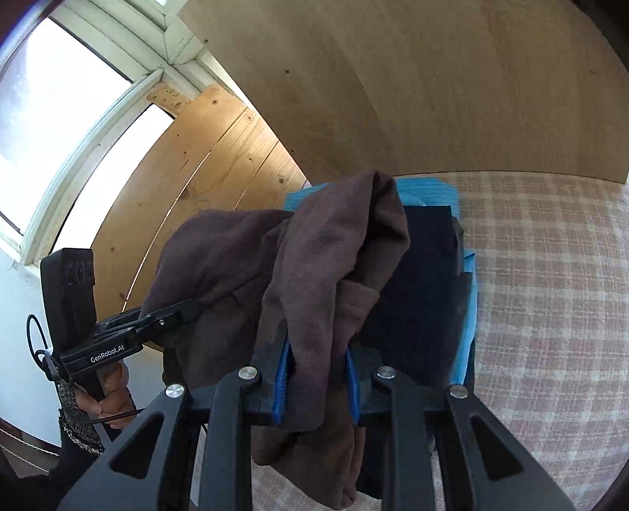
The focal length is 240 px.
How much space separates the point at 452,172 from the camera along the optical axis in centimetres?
28.7

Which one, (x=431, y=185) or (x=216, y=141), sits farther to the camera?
(x=216, y=141)

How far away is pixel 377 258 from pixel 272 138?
38.9 cm

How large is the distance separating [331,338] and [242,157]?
1.238 ft

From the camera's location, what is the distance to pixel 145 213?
296 millimetres

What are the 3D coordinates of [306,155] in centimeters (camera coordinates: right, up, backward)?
(-1.4, 16.4, -37.5)

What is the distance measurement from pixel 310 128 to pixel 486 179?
258 mm

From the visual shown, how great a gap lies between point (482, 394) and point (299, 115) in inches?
15.87

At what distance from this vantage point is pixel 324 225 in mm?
108

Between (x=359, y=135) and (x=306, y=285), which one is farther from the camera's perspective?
(x=359, y=135)

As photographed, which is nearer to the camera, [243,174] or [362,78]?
[362,78]

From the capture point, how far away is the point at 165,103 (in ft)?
1.02

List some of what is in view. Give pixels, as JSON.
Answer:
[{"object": "checked tablecloth", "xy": [554, 296]}]

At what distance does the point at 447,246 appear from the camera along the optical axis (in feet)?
0.59

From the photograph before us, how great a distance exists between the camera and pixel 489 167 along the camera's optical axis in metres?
0.25

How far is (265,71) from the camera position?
0.26m

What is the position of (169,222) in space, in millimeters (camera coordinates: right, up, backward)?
(-218, 51, -318)

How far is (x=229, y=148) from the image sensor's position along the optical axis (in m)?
0.37
